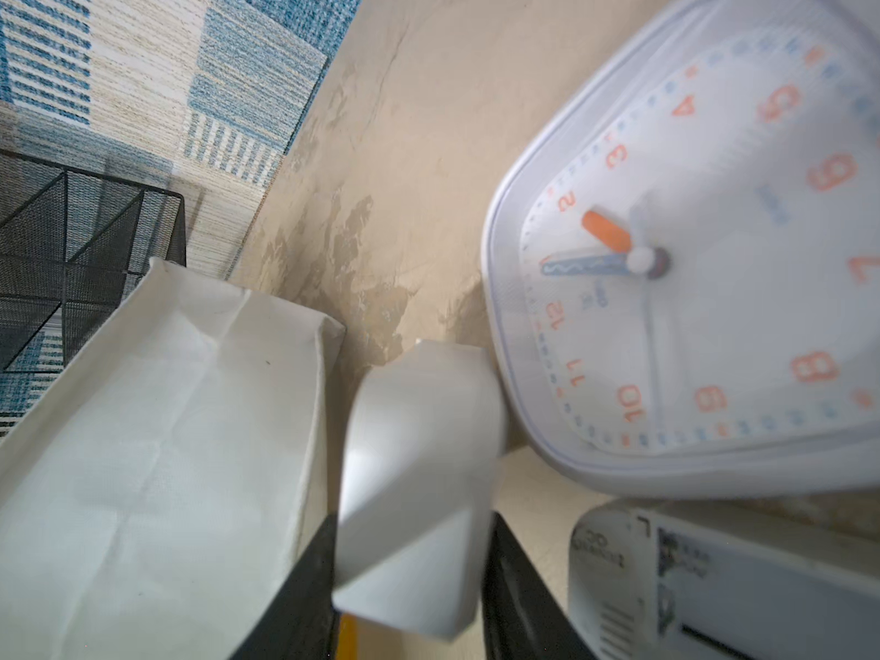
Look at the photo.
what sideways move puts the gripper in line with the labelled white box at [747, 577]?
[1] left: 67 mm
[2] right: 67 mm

2

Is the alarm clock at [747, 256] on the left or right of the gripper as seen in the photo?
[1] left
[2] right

2

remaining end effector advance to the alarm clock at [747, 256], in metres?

0.007 m

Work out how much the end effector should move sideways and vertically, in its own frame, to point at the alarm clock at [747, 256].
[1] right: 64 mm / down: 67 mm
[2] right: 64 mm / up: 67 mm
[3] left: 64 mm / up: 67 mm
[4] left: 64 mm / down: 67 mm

2

